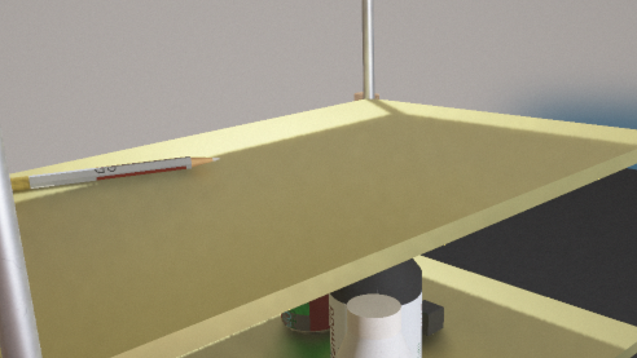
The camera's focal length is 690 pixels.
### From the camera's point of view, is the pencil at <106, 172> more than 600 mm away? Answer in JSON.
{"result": false}

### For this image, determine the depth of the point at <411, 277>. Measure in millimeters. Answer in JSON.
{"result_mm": 447}

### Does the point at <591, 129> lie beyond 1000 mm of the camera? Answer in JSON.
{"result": false}

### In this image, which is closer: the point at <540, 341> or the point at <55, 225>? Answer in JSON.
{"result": "point at <55, 225>"}

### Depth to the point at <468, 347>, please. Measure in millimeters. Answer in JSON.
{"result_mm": 540}

